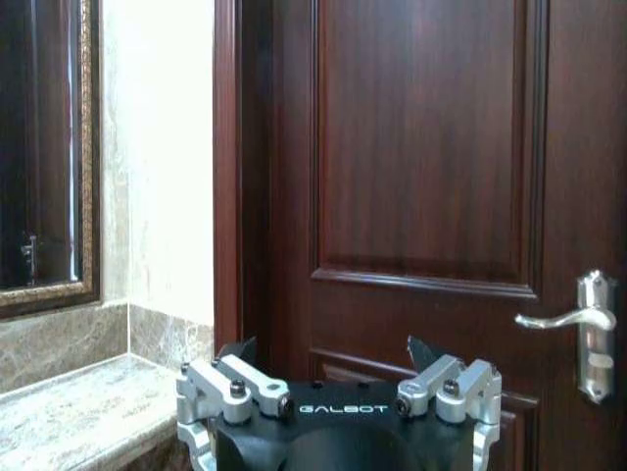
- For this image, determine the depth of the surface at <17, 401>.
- 678 mm
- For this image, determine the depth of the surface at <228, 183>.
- 711 mm
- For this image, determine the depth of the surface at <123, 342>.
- 919 mm
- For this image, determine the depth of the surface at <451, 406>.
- 122 mm
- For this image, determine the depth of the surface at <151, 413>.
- 655 mm
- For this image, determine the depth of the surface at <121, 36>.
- 934 mm
